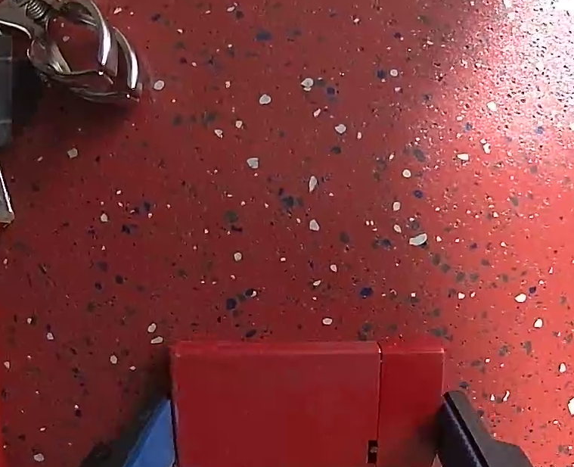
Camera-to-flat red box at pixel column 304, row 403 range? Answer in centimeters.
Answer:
around 10.7 cm
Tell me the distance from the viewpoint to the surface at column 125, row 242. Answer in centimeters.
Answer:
around 12.7 cm
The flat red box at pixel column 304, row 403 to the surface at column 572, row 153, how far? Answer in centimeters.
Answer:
around 10.6 cm
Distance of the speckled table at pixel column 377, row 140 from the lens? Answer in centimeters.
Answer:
around 12.4 cm
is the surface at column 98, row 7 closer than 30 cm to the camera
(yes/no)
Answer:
yes
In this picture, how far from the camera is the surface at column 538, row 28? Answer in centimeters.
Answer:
around 12.2 cm
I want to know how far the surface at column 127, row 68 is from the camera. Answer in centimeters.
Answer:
around 12.4 cm
